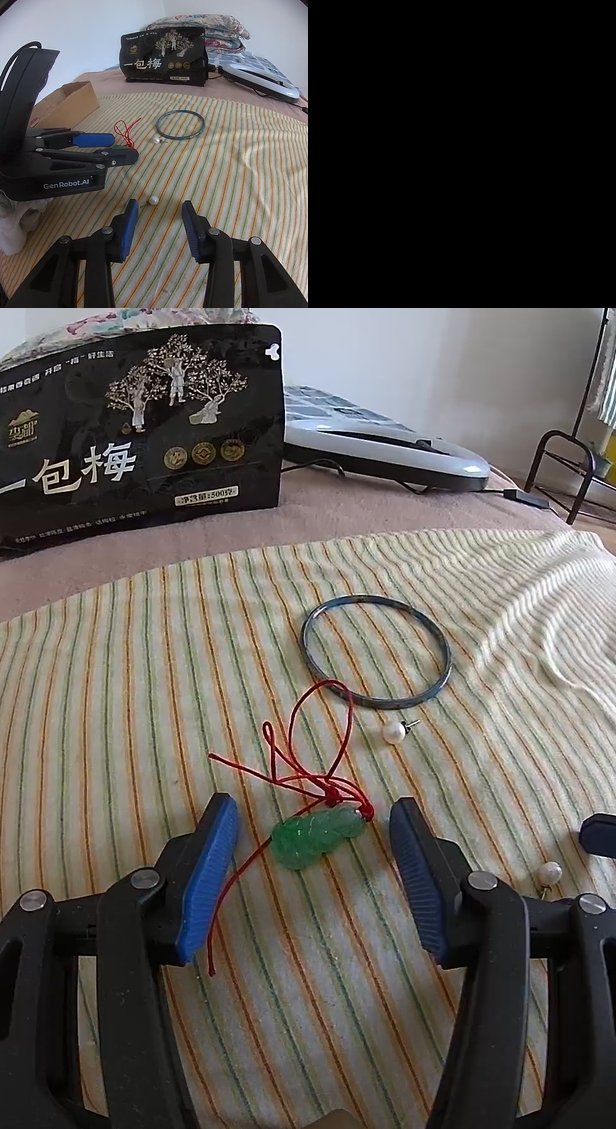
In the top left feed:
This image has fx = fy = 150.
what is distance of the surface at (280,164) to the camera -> 13.0 cm
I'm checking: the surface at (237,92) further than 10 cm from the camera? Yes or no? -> yes
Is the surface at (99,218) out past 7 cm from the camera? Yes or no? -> yes
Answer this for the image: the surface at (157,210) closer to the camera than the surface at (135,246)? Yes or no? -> no
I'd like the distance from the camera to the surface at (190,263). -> 8.9 cm
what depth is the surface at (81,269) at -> 9.1 cm
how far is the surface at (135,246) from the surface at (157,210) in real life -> 3.9 cm
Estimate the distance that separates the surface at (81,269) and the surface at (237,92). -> 40.1 cm
